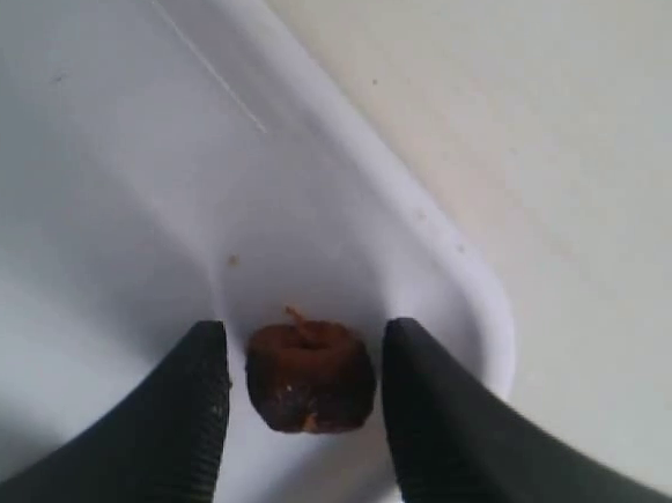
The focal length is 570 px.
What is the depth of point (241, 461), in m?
0.13
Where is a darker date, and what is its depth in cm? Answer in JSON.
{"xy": [312, 378], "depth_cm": 10.9}
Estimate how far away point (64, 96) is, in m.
0.12
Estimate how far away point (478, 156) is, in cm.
13.3
